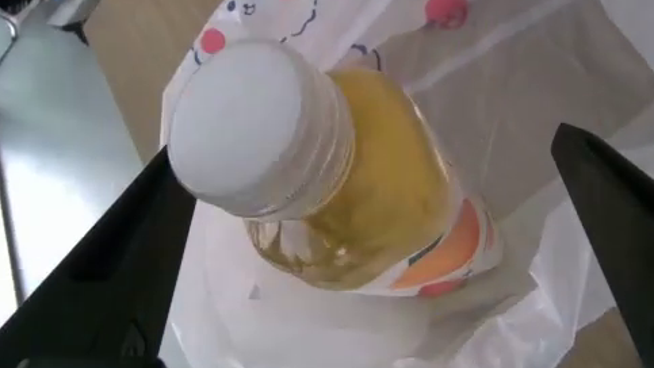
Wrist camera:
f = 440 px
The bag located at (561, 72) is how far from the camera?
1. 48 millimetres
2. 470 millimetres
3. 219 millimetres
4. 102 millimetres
3. 219 millimetres
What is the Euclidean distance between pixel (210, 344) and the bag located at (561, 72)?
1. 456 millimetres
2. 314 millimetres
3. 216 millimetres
3. 216 millimetres
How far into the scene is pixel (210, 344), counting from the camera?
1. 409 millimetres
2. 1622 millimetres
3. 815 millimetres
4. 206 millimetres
4. 206 millimetres
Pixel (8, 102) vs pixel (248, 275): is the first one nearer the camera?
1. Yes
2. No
2. No
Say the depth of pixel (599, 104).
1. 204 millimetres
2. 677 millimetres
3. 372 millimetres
1. 204 millimetres
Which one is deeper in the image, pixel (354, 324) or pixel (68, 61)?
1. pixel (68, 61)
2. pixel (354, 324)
1. pixel (68, 61)
